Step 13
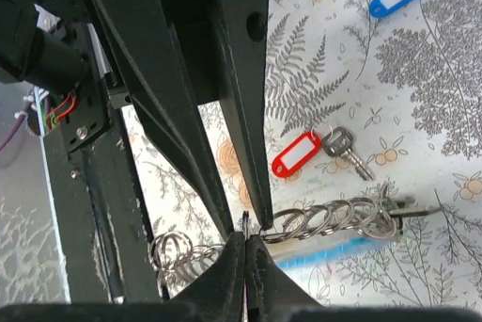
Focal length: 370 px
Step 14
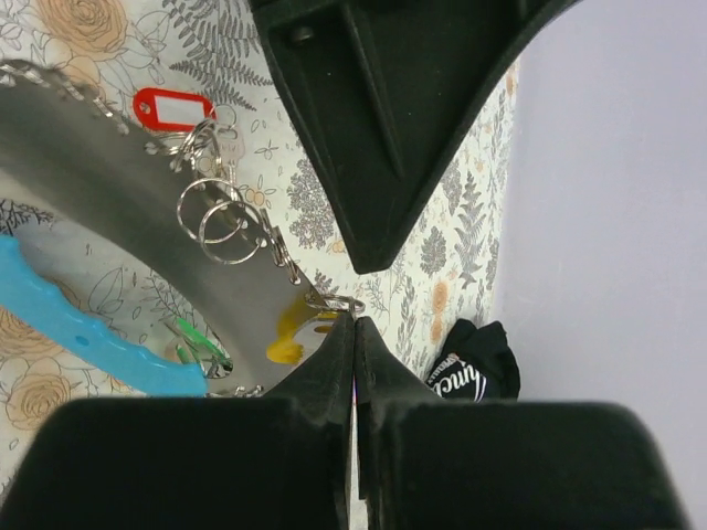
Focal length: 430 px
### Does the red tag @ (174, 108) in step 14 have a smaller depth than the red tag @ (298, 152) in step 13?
yep

